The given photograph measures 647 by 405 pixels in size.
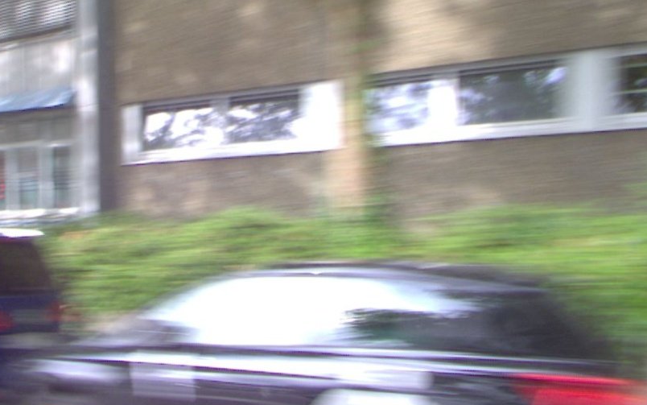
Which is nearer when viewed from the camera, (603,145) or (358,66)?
(358,66)

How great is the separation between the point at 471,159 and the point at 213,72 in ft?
17.0

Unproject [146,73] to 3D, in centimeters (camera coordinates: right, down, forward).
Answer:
(-363, -254, 1589)

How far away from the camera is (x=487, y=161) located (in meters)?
13.2

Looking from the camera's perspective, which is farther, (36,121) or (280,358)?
(36,121)

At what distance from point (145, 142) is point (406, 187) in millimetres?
5736

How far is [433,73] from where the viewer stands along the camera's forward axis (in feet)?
45.5

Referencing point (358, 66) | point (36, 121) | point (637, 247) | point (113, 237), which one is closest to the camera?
point (637, 247)

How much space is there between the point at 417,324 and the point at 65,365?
2.05 m

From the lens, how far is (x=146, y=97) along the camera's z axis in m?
15.9

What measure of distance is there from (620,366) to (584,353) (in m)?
0.16

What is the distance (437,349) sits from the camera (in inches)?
153

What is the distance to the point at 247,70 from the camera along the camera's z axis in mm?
14936

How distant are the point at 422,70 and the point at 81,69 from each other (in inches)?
272

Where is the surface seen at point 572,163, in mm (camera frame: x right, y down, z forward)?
(3695, -556, 12744)

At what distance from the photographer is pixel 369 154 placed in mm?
9728

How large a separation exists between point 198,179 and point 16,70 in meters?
4.94

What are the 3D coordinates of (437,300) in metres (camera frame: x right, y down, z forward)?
(0.55, 0.47, 4.01)

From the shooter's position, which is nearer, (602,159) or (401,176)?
(602,159)

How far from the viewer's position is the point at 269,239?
31.0ft

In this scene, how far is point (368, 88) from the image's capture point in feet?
31.6

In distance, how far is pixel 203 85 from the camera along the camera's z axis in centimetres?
1530

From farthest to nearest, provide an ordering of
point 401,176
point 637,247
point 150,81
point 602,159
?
point 150,81 > point 401,176 > point 602,159 > point 637,247
